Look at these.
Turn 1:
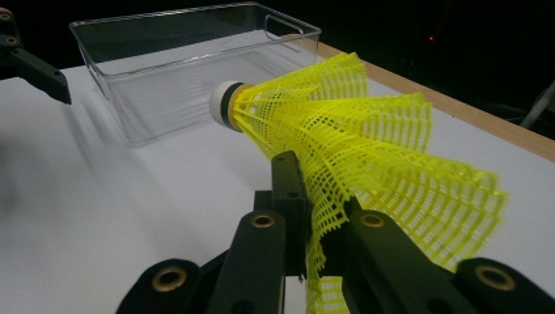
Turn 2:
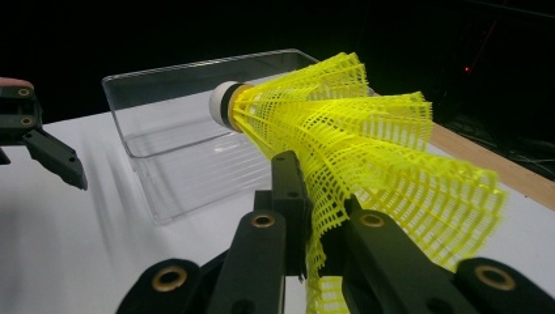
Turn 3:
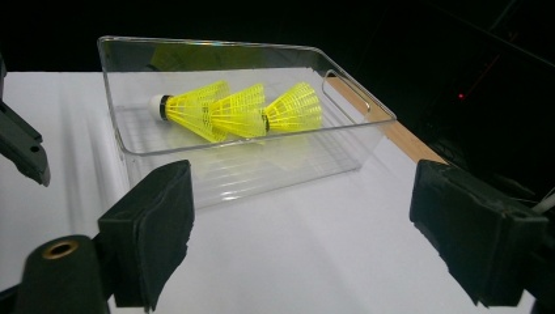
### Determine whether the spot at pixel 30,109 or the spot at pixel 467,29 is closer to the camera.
spot at pixel 30,109

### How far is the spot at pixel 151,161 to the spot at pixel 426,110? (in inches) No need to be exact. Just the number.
60

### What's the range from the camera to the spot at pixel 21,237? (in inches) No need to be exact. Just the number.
8

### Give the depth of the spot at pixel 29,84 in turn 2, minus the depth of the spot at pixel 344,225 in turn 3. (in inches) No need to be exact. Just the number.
-4

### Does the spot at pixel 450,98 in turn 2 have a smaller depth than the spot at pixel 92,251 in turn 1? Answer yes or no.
no

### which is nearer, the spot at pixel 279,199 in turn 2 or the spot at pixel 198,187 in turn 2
spot at pixel 279,199 in turn 2

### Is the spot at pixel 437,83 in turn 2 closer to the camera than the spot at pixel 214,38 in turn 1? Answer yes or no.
no

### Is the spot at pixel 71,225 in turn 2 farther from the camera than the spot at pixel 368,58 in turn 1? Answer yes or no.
no

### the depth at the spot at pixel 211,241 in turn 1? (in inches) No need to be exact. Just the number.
8

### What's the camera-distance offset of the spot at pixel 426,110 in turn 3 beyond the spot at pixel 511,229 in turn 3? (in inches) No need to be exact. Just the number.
54

